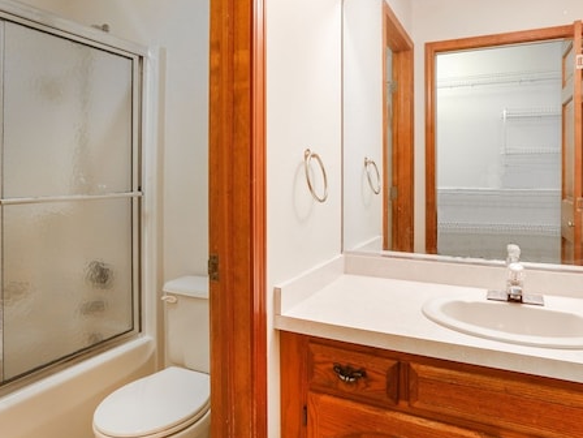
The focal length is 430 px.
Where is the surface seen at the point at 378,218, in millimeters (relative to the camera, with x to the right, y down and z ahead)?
(335, -1, 1675)

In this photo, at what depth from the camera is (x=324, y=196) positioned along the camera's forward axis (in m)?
1.49

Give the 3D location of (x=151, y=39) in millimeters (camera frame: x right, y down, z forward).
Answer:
(-692, -883, 2173)

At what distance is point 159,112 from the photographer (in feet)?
7.04

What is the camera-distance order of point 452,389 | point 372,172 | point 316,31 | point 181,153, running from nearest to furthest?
point 452,389, point 316,31, point 372,172, point 181,153

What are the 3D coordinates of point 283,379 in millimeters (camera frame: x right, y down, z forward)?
(-24, 448, 1190)

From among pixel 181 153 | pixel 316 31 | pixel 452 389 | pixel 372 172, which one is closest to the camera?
pixel 452 389

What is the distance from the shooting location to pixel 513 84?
1.46m

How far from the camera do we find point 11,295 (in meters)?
1.72

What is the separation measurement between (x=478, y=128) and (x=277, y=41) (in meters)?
0.79

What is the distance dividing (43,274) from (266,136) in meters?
1.35

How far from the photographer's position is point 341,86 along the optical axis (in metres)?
1.65

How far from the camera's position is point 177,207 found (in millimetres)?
2126

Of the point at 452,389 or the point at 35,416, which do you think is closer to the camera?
the point at 452,389

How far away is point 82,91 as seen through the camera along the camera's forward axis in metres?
2.06

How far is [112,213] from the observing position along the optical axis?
2098mm

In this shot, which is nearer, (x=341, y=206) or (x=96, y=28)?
(x=341, y=206)

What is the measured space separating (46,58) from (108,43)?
28 centimetres

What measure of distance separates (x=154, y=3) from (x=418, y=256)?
5.77 ft

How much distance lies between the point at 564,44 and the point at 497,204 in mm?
534

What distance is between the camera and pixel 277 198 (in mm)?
1171

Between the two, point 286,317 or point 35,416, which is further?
point 35,416

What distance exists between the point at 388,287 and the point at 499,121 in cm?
67
